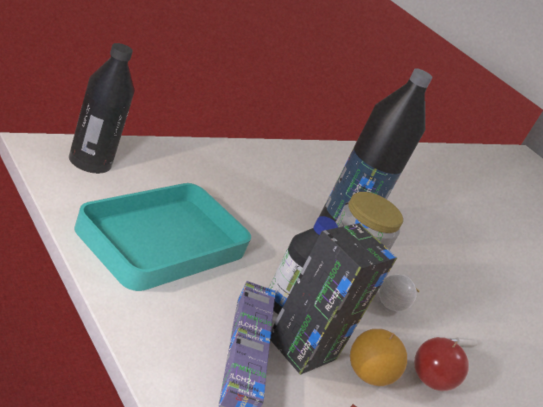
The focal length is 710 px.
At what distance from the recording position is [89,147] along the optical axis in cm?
107.3

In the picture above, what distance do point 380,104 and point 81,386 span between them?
43.12 inches

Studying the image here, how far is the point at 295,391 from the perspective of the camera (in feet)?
2.874

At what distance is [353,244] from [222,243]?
0.279m

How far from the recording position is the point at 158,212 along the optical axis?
1074 mm

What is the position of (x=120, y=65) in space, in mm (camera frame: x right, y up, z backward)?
(-218, 199, -1026)

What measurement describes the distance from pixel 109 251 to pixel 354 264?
322 mm

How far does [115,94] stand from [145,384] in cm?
43.6

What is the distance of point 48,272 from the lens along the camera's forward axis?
2036 mm

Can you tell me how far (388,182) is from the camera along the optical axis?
1.134m

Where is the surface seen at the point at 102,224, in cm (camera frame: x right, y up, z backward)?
(-23.7, -2.9, -99.9)

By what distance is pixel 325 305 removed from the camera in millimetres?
858

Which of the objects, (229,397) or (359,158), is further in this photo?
(359,158)

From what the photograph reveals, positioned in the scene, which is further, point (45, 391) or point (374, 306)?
point (45, 391)

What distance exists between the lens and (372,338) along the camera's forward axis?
0.915m

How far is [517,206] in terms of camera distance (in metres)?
1.614

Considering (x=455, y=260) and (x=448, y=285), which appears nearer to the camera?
(x=448, y=285)
